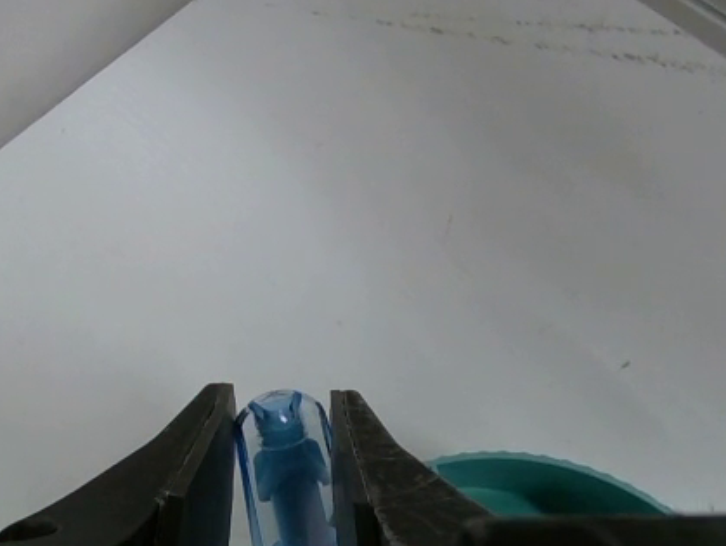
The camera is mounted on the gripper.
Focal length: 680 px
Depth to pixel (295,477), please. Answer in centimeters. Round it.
about 14 cm

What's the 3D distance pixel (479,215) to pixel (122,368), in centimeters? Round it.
about 18 cm

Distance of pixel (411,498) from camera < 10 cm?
yes

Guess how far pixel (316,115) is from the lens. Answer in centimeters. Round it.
about 36 cm

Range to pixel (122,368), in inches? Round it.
about 12 in

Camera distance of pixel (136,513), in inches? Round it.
about 3 in

